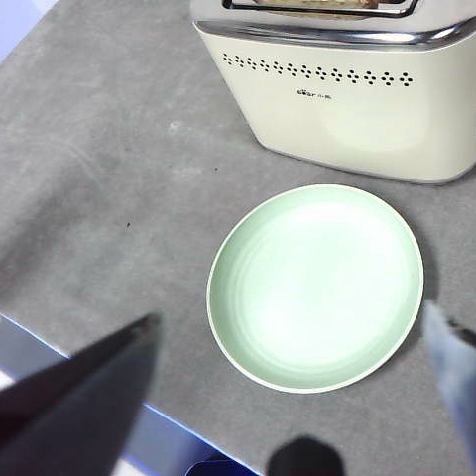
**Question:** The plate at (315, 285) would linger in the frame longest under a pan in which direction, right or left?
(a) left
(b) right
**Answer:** b

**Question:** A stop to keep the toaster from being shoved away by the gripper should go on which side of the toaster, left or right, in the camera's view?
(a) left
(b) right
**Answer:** b

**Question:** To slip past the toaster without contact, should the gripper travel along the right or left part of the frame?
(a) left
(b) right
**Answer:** a

